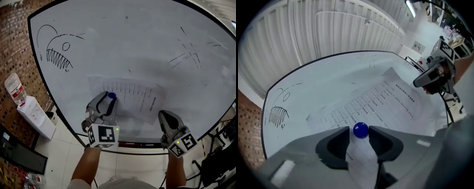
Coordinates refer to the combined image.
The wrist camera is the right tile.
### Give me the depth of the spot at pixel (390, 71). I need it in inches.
7.9 in

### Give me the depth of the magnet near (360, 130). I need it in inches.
3.7 in

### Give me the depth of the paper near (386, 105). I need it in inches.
4.8 in

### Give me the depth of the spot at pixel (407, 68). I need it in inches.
10.2 in

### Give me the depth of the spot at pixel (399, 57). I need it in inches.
13.3 in

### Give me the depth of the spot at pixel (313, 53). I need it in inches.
31.0 in

